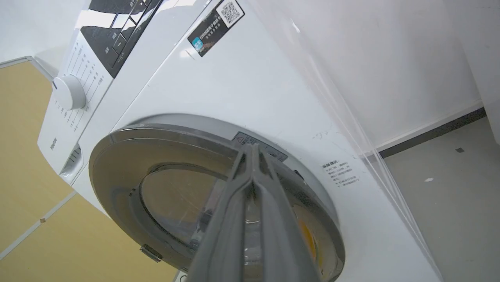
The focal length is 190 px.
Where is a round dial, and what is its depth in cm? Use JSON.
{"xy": [69, 93], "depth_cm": 30.2}
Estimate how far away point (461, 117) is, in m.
0.637
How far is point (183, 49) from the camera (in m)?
0.226
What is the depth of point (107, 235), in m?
0.948
